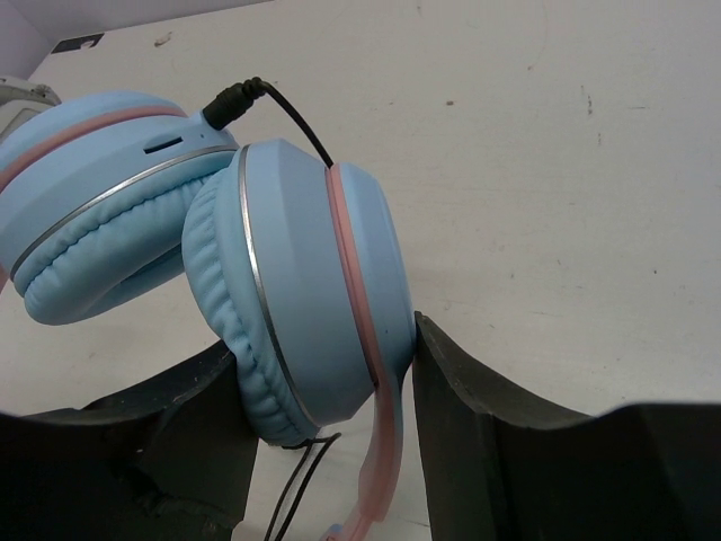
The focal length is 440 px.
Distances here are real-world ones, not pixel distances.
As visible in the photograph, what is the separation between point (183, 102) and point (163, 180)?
18.62 inches

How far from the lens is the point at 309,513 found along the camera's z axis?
257mm

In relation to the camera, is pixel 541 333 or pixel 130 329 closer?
pixel 541 333

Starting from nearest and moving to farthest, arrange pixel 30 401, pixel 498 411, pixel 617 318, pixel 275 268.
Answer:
pixel 498 411
pixel 275 268
pixel 617 318
pixel 30 401

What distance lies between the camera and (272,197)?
105 mm

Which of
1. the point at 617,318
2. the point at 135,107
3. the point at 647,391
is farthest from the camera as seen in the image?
the point at 617,318

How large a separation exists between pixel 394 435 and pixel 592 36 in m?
0.396

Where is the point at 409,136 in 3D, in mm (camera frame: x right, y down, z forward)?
(42, -121, 382)

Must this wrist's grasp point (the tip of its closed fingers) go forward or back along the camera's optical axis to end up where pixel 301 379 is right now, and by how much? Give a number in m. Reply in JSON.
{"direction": "back", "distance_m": 0.043}

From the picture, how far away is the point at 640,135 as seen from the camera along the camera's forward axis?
31.2 centimetres

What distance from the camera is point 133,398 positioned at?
0.077 metres

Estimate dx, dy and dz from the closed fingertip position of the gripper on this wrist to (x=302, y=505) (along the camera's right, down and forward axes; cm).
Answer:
(-2.8, 11.9, 11.1)

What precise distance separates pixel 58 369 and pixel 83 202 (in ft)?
1.103

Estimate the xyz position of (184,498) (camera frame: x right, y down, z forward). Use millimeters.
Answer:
(-30, 37, 73)

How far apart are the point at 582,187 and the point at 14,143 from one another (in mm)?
314

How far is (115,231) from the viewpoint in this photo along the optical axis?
0.384 ft

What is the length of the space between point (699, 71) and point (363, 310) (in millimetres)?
366

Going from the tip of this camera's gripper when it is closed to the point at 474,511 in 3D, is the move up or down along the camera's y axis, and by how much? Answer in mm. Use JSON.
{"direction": "down", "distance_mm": 19}

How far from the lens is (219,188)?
0.112 m

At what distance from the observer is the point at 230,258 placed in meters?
0.103

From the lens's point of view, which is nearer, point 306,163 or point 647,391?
point 306,163

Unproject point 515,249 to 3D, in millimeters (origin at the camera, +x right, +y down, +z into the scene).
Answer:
(105, -19, 300)

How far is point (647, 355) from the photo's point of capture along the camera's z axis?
0.243m

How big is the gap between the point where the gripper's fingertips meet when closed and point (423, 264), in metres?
0.176

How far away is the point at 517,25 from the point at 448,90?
3.85 inches

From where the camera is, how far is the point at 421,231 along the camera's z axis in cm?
33.0

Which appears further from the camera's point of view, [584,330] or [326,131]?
[326,131]
